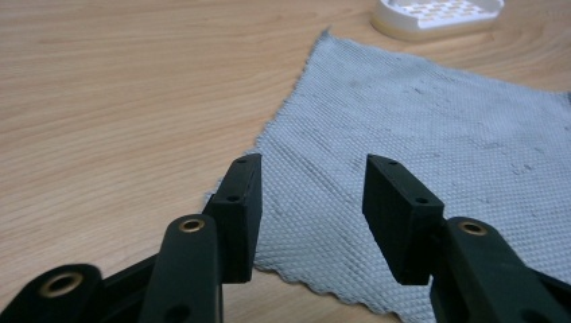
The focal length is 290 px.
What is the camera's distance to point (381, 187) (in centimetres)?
8.9

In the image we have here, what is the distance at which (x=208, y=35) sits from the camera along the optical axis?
0.271 meters

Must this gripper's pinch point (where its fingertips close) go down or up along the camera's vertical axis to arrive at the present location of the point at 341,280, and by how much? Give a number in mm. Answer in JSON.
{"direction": "down", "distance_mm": 49}

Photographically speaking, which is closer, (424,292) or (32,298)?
(32,298)

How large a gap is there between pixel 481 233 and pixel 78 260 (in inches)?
6.18

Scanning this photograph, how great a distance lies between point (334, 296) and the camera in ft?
0.445

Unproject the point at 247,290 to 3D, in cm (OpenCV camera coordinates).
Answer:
(-1.8, 5.9, 13.4)

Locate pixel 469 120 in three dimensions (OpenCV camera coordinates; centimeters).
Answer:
(14.5, -3.3, 22.9)

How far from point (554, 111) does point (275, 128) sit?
0.794 feet

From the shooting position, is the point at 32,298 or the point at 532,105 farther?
the point at 532,105

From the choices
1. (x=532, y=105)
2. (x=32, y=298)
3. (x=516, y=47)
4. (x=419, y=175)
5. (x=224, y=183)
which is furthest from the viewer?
(x=516, y=47)

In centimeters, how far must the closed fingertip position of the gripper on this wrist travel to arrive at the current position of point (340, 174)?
7.0

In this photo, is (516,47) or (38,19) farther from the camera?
(516,47)

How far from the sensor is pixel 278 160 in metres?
0.181

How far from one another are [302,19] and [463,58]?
172mm

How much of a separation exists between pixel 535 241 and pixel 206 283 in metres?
0.194

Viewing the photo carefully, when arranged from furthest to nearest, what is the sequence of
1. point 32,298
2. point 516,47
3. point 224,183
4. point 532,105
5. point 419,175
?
point 516,47 > point 532,105 > point 419,175 > point 224,183 > point 32,298

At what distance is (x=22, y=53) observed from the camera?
224 millimetres

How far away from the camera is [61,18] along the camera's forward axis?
264 mm

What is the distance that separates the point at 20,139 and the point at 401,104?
259 millimetres

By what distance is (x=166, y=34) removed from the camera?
0.265 metres

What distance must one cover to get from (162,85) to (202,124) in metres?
0.053

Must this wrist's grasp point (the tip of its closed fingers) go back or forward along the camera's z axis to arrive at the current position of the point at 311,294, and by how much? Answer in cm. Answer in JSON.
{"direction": "forward", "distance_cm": 2.2}

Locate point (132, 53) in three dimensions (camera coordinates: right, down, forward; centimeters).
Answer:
(-12.6, -9.0, 24.0)

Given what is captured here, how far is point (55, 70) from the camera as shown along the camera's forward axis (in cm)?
21.5

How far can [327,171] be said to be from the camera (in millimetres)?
180

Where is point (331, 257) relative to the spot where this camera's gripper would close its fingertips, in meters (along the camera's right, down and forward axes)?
(0.013, 0.040, 0.032)
